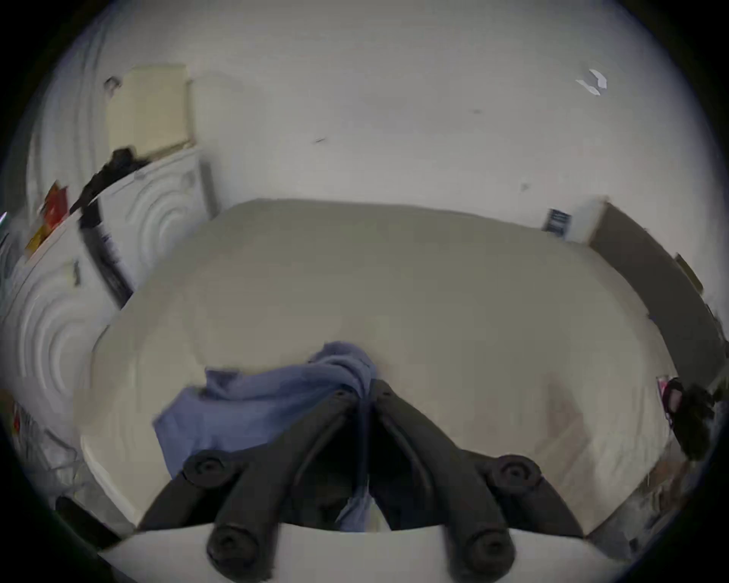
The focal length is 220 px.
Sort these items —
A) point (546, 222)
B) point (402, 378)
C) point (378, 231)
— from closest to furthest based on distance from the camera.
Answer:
point (402, 378) → point (378, 231) → point (546, 222)

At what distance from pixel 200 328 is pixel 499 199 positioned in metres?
1.210

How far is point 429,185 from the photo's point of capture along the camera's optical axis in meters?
0.851

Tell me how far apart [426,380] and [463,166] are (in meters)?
0.898

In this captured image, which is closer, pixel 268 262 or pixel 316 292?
pixel 316 292

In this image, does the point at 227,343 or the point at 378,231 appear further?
the point at 378,231

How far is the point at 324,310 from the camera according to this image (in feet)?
1.304

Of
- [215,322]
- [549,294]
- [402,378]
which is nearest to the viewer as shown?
[402,378]

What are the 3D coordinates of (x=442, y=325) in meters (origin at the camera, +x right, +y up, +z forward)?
(0.142, -0.060, 0.378)

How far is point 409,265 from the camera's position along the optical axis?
52.0 centimetres

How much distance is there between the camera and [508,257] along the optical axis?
58.4 centimetres

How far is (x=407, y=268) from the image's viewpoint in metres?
0.511

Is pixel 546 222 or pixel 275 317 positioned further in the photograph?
pixel 546 222

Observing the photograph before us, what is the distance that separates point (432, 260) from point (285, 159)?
0.795 m

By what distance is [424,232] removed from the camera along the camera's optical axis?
671 mm

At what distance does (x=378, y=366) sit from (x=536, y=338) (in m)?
0.335

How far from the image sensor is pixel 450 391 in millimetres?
282

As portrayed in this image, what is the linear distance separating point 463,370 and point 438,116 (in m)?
0.912

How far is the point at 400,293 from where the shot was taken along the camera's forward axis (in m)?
0.439

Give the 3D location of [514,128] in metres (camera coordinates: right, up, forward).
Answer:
(0.652, 0.715, 0.604)

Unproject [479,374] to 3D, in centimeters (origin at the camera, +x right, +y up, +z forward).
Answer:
(18.5, -13.2, 30.0)

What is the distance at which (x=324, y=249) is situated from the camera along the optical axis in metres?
0.567

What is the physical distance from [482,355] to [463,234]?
49.6 cm
